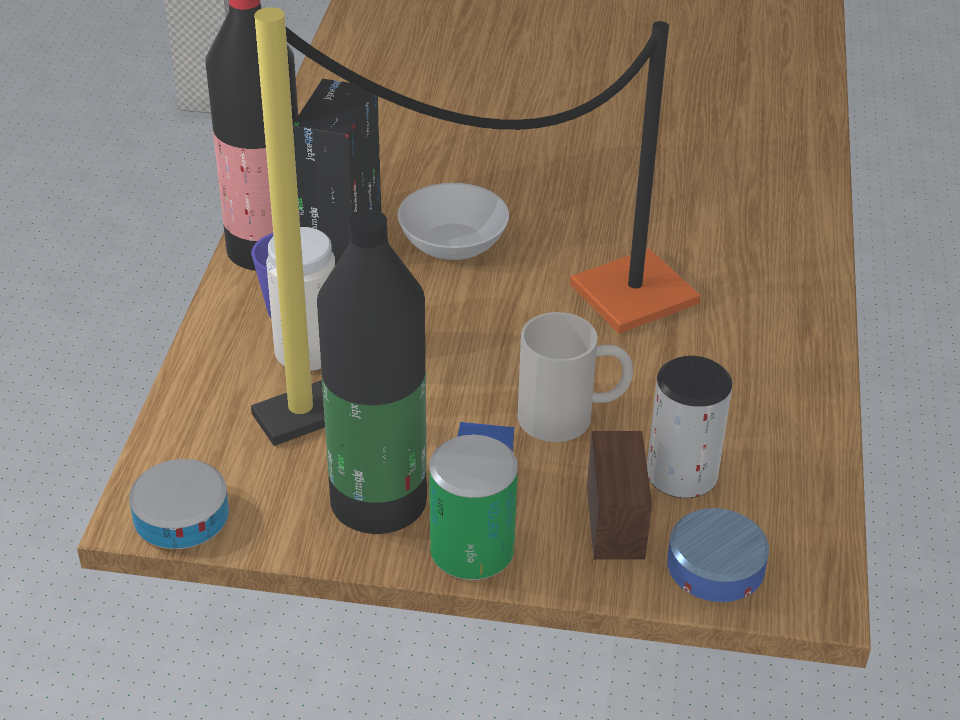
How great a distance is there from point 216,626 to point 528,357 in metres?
1.008

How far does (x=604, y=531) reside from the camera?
1380 millimetres

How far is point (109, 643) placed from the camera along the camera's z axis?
2.270m

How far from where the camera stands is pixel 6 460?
2546mm

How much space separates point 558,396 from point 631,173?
46.8 cm

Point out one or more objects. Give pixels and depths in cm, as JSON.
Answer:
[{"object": "can", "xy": [179, 503], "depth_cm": 140.0}]

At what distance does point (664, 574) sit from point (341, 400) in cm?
32.1

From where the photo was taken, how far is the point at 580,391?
1.483m

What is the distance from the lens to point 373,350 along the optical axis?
1.283 meters

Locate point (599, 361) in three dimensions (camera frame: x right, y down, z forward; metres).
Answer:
(0.120, 0.002, 1.606)

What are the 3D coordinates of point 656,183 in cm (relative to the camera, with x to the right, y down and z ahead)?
(20.4, -20.4, 184.5)

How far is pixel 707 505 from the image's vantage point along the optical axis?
145.6 centimetres

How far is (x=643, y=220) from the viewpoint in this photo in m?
1.615

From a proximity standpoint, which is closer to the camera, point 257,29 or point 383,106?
point 257,29

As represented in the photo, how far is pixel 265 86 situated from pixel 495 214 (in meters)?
0.506

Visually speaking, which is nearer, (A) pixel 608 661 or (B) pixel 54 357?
(A) pixel 608 661

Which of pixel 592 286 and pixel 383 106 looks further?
pixel 383 106

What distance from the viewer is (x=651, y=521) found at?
144.0cm
